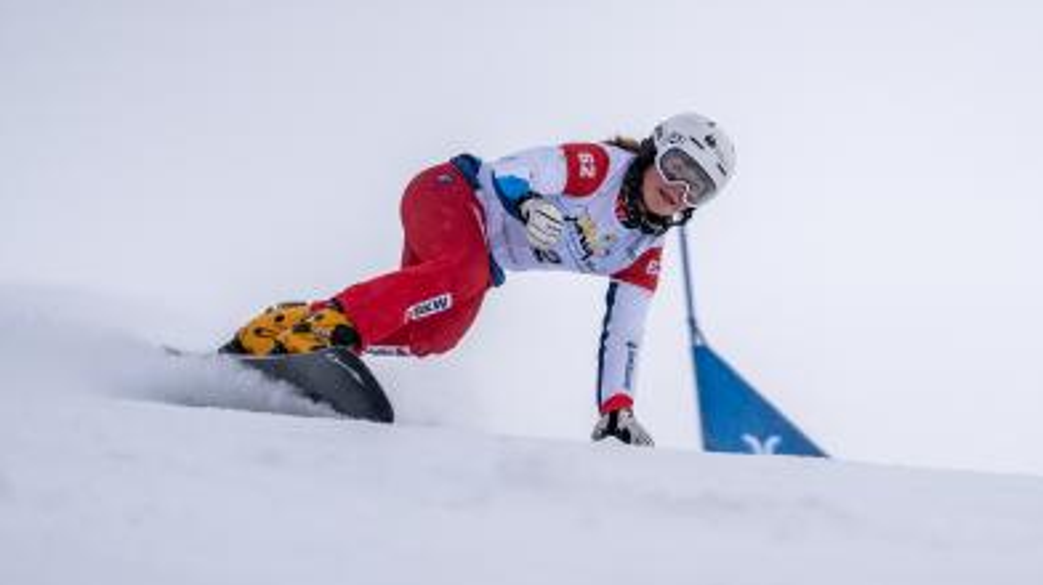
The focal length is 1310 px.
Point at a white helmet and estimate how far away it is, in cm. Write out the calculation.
Location: (695, 155)
Endpoints: (669, 118), (719, 190)
Span in the image = √((719 − 669)² + (190 − 118)²) = 88 px
Actual span ≈ 26.1 cm
Depth = focal length × actual span / span in the image = 1310 × 26.1 / 88 = 388.5 cm
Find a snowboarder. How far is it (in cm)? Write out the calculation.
Location: (525, 237)
Endpoints: (222, 349), (733, 174)
Span in the image = √((733 − 222)² + (349 − 174)²) = 540 px
Actual span ≈ 162.1 cm
Depth = focal length × actual span / span in the image = 1310 × 162.1 / 540 = 393.2 cm
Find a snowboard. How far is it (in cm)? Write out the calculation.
Location: (323, 381)
Endpoints: (166, 349), (389, 402)
Span in the image = √((389 − 166)² + (402 − 349)²) = 229 px
Actual span ≈ 56.4 cm
Depth = focal length × actual span / span in the image = 1310 × 56.4 / 229 = 322.6 cm
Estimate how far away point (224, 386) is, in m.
3.357
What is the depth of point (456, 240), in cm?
379.0
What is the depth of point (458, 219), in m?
3.852
